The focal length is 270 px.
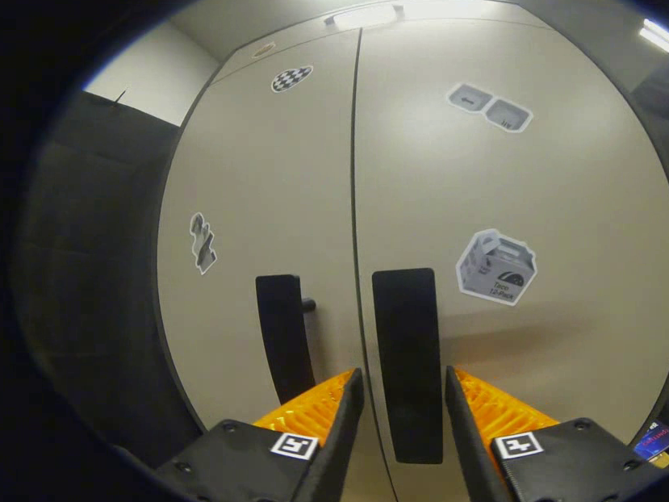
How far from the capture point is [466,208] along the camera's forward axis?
0.13 m

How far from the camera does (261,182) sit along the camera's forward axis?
206 mm

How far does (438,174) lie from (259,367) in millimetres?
214

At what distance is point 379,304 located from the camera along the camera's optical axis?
0.330 ft

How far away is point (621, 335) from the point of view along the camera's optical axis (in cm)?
7.5

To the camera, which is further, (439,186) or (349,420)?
(439,186)

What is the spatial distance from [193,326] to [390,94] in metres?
0.30

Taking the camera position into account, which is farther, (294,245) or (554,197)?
(294,245)

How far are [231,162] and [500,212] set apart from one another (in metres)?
0.24

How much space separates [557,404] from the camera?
89 millimetres

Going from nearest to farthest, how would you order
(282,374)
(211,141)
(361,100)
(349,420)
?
(349,420), (282,374), (361,100), (211,141)

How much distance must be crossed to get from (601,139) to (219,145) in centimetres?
35.2

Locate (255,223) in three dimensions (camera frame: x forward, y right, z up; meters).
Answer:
(0.202, -0.065, 0.024)

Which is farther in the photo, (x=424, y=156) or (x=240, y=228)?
(x=240, y=228)

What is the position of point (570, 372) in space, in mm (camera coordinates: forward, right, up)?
(89, 134, -84)

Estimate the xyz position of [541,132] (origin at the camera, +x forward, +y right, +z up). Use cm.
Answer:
(11.3, 12.6, 9.3)

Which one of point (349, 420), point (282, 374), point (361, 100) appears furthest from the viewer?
point (361, 100)

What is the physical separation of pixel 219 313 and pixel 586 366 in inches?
11.28

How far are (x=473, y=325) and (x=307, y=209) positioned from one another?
13.6cm

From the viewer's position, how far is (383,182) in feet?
0.50

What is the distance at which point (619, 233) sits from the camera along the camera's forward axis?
0.08 meters

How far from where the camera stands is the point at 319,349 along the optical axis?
0.16m

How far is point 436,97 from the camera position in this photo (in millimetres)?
146
